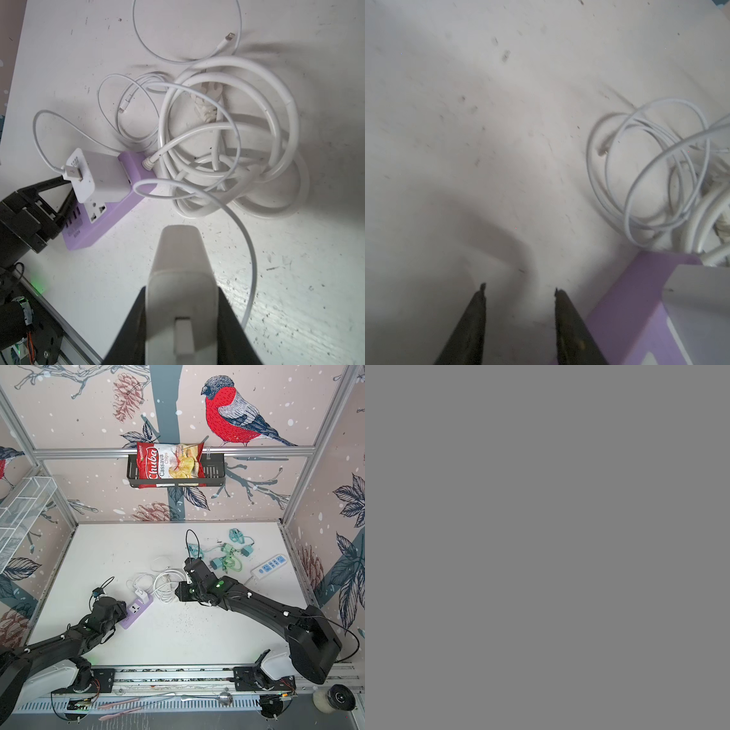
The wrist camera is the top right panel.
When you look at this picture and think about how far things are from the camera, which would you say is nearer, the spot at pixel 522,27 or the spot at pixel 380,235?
the spot at pixel 380,235
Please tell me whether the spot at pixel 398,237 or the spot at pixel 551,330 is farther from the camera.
the spot at pixel 551,330
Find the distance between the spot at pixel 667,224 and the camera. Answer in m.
0.183 meters
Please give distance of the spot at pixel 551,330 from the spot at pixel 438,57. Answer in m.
0.147 meters
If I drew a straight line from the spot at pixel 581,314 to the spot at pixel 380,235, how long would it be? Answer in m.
0.108 meters
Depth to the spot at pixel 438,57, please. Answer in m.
0.109 meters
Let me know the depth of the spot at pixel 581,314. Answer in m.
0.125 meters
